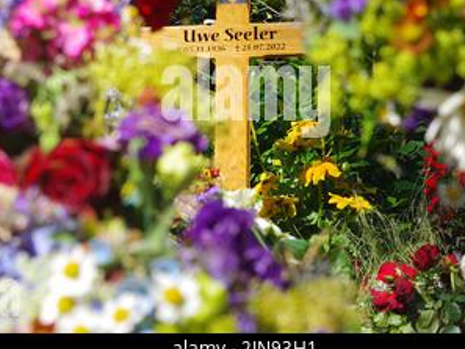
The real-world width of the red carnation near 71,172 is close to 7 cm.
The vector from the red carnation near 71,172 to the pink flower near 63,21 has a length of 12 cm.
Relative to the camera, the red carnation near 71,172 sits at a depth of 111 cm.
